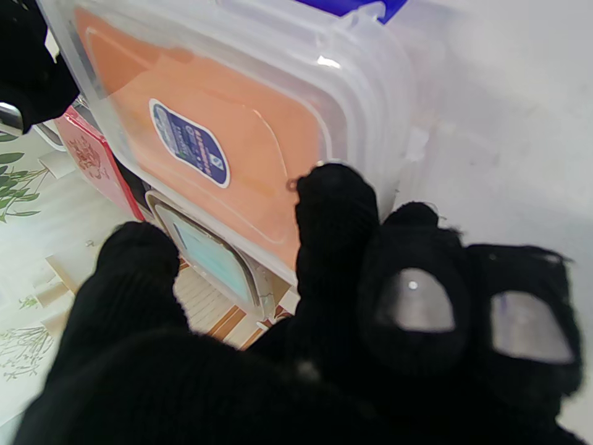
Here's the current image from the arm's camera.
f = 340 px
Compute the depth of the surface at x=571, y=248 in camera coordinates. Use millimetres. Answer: ~150 mm
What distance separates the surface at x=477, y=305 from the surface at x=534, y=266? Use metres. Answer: ~0.015 m
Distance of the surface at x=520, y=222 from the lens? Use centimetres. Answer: ~16.0 cm
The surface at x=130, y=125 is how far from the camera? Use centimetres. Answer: ~19.2 cm
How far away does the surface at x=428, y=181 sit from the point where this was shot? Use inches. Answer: ~7.2 in
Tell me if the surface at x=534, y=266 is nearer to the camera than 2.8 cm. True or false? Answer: false
